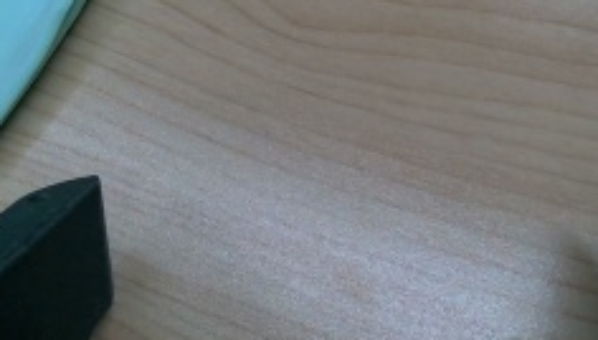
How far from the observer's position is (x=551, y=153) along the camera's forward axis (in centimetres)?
11.1

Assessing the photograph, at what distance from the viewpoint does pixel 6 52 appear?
123 millimetres

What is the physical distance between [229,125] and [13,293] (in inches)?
2.38

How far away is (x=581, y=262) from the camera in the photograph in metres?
0.10

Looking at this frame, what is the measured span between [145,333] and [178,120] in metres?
0.04

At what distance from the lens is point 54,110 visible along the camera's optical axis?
11.9cm

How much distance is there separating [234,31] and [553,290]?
86mm

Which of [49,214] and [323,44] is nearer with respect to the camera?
[49,214]

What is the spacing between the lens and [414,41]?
0.409 feet

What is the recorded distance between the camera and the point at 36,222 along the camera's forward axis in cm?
7.1

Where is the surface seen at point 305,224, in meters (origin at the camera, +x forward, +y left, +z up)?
(0.105, -0.001, -0.010)

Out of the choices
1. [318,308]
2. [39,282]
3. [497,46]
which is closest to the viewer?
[39,282]

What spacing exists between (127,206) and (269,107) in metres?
0.04

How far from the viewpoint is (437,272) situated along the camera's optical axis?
100 mm

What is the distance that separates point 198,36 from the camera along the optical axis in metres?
0.13

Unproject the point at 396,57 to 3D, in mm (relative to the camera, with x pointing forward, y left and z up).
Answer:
(123, -22, 25)

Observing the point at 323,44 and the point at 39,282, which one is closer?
the point at 39,282

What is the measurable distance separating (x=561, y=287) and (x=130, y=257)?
79 millimetres

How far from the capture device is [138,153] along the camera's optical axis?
0.373 ft

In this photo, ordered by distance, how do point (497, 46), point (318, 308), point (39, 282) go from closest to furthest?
point (39, 282), point (318, 308), point (497, 46)

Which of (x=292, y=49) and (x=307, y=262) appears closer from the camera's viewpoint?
(x=307, y=262)

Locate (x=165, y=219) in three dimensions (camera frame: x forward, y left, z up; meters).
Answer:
(0.107, 0.026, -0.010)
